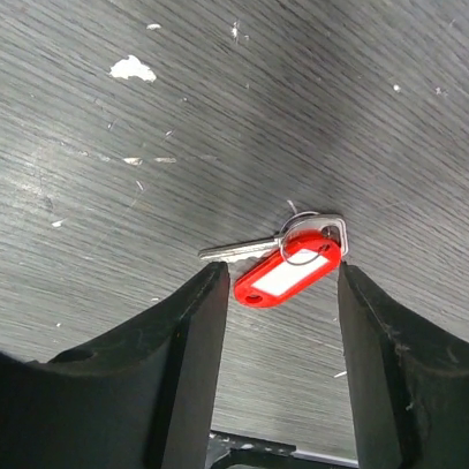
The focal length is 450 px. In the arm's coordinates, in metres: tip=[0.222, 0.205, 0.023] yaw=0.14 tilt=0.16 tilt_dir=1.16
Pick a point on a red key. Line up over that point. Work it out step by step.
Red key: at (286, 264)
Going straight down, the gripper lands at: (280, 250)
Gap right in the picture: about 0.003 m
Gap up in the picture: about -0.008 m
Picture right, in the arm's axes = (cos(yaw), sin(yaw)) = (cos(0.14), sin(0.14)) = (0.990, 0.140)
Picture up, in the arm's axes = (-sin(yaw), cos(yaw)) = (-0.140, 0.990)
Move = gap right * picture right + gap up * picture up = 0.003 * (0.990, 0.140) + (-0.008) * (-0.140, 0.990) = (0.004, -0.007) m
Goal = tip + move = (0.222, 0.205) + (0.004, -0.007) = (0.226, 0.198) m
Distance to move = sqrt(0.004^2 + (-0.007)^2) = 0.008 m
Already lined up (within 0.02 m)? 0.008 < 0.02, so yes
